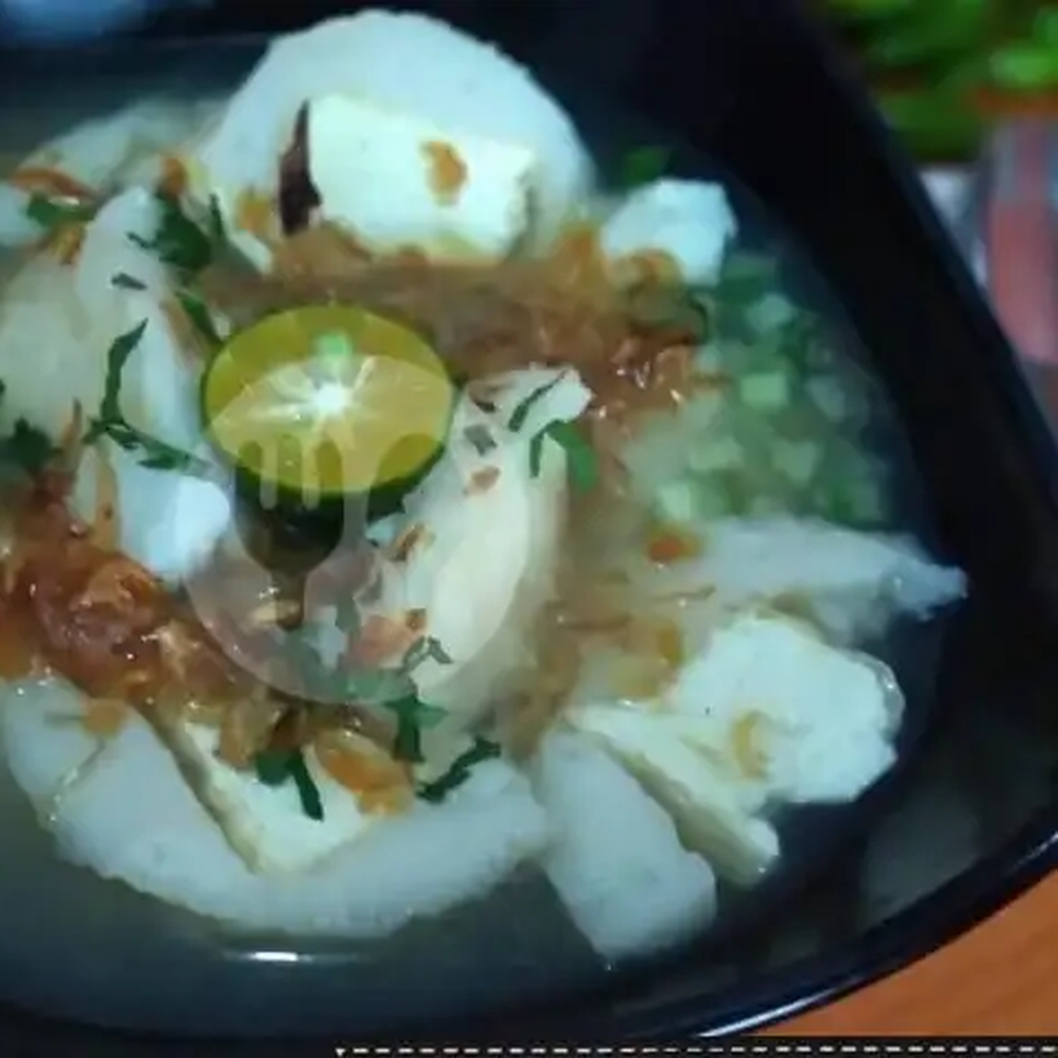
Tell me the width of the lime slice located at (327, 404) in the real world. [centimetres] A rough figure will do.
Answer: 3 cm
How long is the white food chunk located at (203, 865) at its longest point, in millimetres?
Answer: 53 mm
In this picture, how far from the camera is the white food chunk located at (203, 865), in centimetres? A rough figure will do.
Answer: 31 cm
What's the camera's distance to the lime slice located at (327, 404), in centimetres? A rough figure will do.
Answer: 33 cm
